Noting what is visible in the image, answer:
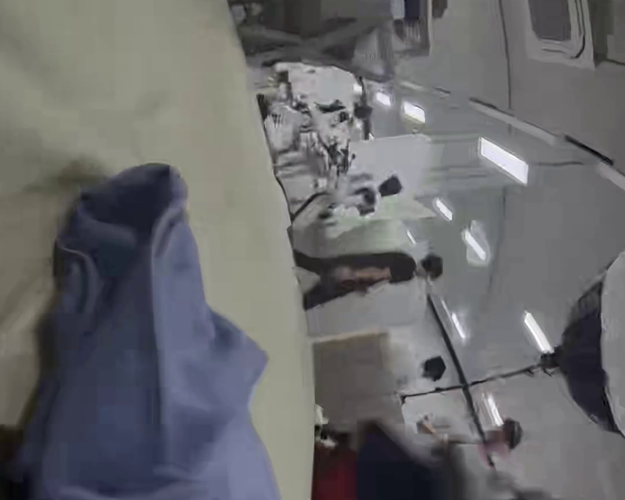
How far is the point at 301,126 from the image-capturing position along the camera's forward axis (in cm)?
380.1

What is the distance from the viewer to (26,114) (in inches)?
2.52

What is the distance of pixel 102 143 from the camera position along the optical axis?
0.350 ft

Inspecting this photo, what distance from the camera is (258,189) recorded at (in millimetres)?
571

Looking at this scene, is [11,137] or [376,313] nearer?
[11,137]

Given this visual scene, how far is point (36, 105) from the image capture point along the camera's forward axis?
69mm

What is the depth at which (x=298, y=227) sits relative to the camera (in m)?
3.438

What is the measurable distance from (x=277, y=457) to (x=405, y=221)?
439.7cm

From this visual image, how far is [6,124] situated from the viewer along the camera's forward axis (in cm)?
5.6

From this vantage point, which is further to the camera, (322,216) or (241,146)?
(322,216)

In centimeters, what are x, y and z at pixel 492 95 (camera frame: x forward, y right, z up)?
(568.4, 373.3, 304.2)

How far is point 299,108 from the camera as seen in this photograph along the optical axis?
3.736 metres

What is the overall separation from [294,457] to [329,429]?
20.14 inches

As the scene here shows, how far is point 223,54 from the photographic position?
485 millimetres

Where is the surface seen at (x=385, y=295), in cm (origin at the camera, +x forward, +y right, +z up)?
(370.2, 83.7, -50.0)

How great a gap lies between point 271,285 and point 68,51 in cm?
48.0

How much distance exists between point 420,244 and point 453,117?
4.087 metres

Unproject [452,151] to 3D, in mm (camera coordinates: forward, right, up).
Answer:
(6035, 2779, 1897)

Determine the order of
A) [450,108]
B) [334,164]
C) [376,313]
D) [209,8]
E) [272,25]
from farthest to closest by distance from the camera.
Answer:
[450,108] > [376,313] > [334,164] > [272,25] > [209,8]

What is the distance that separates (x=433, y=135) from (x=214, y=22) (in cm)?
683.0

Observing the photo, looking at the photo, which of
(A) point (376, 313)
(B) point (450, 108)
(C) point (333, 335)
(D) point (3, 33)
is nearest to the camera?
(D) point (3, 33)

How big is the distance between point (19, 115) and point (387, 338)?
1518mm

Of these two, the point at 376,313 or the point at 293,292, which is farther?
the point at 376,313
